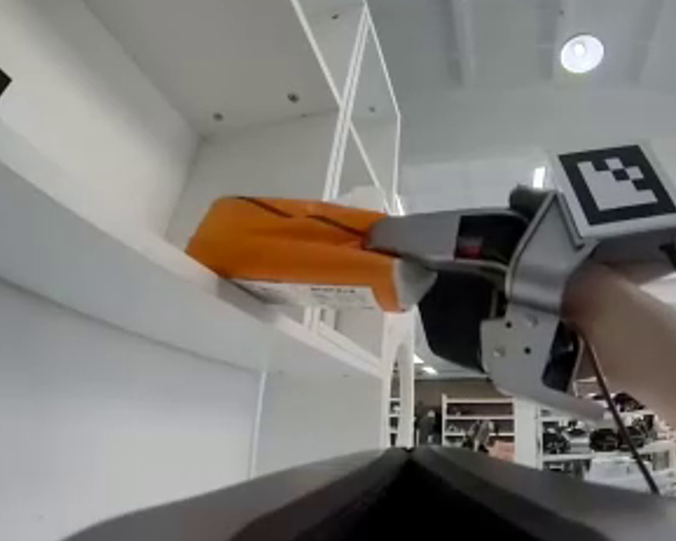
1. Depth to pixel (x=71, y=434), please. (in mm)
Approximately 312 millimeters.
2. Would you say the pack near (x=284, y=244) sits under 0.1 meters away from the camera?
nope
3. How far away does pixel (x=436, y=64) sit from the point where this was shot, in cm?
It's roughly 347.0 centimeters from the lens.
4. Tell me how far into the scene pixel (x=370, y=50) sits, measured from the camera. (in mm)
656 millimeters, roughly.
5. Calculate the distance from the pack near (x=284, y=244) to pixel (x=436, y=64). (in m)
4.095 meters
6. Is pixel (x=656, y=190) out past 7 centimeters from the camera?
yep
